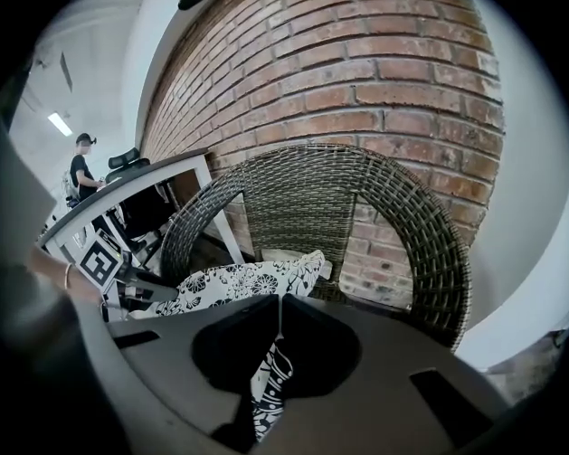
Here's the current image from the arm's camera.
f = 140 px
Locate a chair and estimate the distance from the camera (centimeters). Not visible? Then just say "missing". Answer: (307, 210), 31.2 cm
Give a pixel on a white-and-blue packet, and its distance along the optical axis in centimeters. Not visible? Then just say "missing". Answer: missing
